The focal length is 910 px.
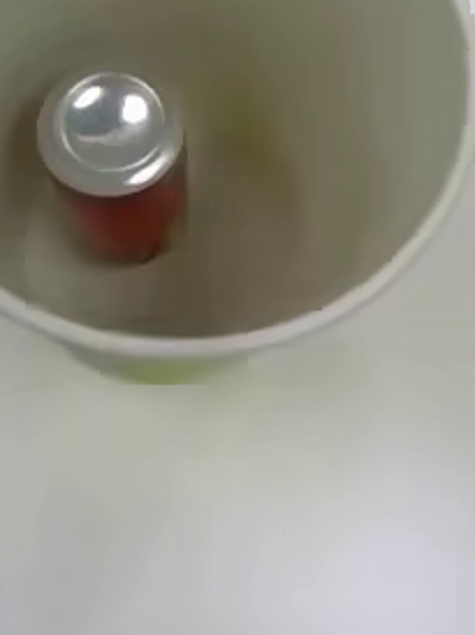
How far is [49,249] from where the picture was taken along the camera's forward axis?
19.28 inches

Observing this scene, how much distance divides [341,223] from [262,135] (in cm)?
8.9

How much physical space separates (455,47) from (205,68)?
17.8 cm

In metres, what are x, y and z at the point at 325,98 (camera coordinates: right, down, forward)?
(0.042, -0.104, 0.423)

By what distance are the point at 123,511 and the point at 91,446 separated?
0.037 meters

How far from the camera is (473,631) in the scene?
0.497 m

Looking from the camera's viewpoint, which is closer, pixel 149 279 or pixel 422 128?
pixel 422 128

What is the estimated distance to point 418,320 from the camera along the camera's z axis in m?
0.533

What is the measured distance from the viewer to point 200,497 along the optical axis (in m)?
0.499

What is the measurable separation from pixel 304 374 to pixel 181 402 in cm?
7.0

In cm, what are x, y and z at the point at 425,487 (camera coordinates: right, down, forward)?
(10.3, 9.1, 51.2)

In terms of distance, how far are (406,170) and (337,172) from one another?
95 mm

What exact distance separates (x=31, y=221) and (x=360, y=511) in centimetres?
23.2

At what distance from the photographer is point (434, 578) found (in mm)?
501

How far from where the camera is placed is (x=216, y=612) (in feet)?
1.596

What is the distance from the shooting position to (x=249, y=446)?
1.664ft

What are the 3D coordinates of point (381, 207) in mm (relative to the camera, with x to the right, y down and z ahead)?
(60, -46, 376)

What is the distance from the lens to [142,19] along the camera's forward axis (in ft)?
1.379

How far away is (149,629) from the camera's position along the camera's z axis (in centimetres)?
48.2
